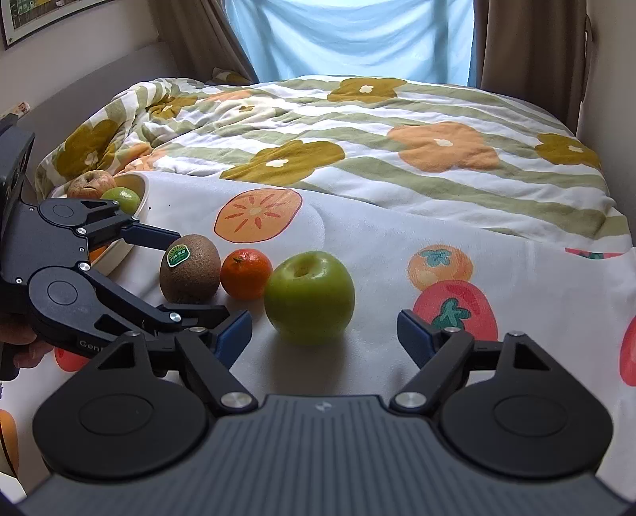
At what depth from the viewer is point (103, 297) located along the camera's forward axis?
0.435 ft

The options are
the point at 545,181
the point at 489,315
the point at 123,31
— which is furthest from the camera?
the point at 123,31

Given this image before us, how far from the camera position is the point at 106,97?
3.400 ft

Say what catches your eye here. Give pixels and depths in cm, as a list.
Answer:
- kiwi [190, 268]: 18.9 cm
- flowered quilt [398, 151]: 65.7 cm
- green apple [309, 297]: 13.2 cm

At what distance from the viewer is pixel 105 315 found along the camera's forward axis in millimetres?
117

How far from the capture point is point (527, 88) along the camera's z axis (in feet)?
2.976

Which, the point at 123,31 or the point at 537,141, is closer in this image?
the point at 537,141

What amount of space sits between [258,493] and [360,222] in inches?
8.91

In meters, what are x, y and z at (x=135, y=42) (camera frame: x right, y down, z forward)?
(-1.075, -1.167, 1.155)

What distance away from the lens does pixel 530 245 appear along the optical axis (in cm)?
20.1

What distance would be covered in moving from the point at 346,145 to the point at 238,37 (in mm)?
1293

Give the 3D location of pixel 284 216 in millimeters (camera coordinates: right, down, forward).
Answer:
(-33, -25, 265)

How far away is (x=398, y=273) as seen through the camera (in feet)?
0.674

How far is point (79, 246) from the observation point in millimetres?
144

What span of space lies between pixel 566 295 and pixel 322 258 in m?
0.186

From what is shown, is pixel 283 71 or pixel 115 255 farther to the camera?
pixel 283 71

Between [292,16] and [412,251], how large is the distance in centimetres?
157.4

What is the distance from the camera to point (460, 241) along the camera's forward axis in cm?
21.7
